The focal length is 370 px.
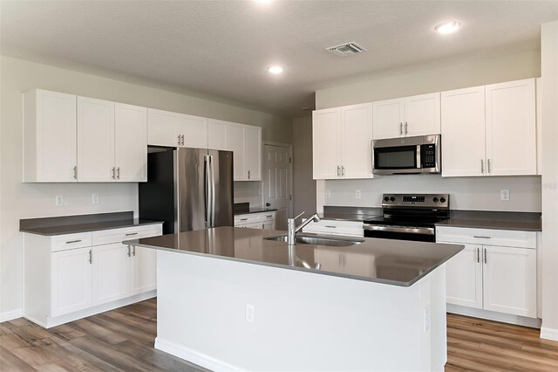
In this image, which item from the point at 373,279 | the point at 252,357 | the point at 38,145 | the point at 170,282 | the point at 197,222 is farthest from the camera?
the point at 197,222

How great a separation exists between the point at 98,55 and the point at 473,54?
3696mm

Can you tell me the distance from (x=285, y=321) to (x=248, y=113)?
15.1 ft

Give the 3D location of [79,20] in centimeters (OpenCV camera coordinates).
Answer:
(-152, -126, 285)

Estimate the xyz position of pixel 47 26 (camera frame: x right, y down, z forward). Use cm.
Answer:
(-183, -126, 295)

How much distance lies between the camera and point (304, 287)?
86.2 inches

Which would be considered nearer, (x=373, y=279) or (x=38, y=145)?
(x=373, y=279)

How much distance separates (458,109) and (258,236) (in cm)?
249

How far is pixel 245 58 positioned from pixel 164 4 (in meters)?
1.20

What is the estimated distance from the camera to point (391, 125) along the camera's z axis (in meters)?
4.25

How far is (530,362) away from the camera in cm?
266

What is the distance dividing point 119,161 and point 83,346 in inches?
78.1

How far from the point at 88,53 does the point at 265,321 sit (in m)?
3.00

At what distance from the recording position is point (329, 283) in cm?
211

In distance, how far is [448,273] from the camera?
363 centimetres

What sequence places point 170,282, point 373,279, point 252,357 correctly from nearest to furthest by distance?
point 373,279
point 252,357
point 170,282

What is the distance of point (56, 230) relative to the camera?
3.53 m

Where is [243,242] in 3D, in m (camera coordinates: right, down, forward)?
(-0.25, 0.40, 2.64)

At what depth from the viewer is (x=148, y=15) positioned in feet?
9.11

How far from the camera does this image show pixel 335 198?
16.6ft

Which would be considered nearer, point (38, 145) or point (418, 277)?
point (418, 277)

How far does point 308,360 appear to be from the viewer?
2.18 m

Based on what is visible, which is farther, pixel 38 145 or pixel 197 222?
pixel 197 222
